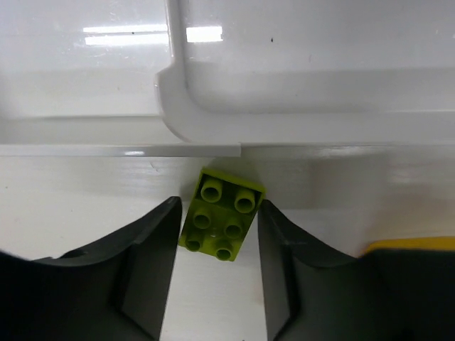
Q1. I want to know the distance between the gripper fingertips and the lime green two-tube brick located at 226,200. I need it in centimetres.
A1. About 1.1 cm.

